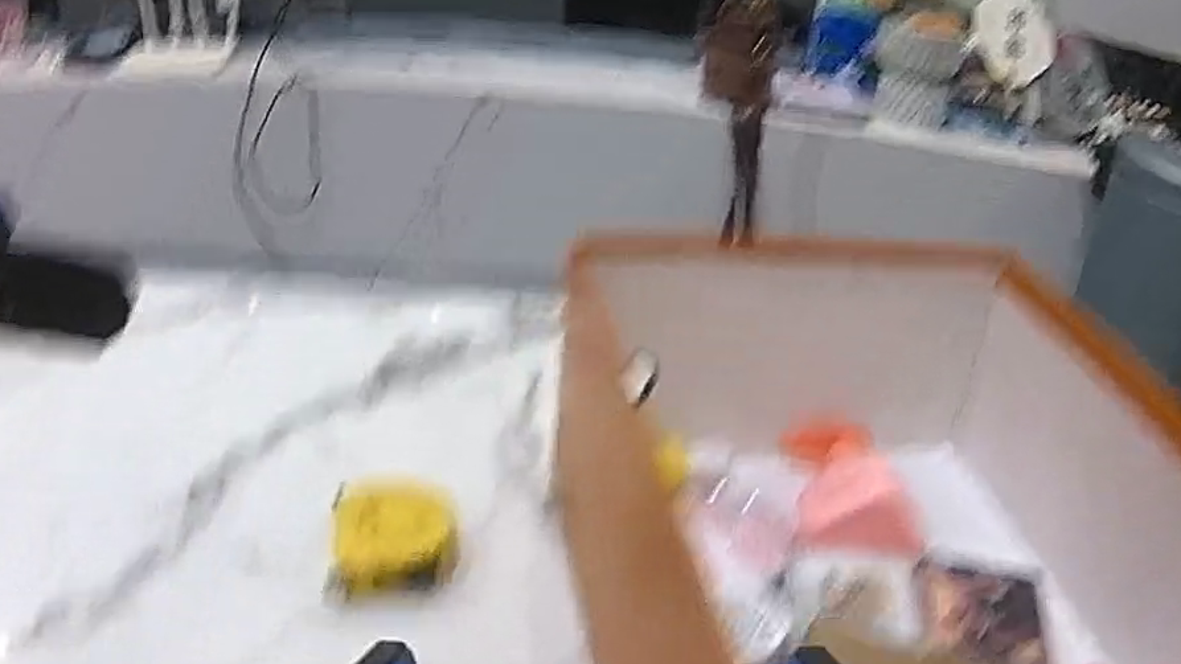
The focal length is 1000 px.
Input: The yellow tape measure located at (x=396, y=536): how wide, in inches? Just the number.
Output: 2.0
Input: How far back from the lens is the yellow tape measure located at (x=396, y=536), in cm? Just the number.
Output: 37.2
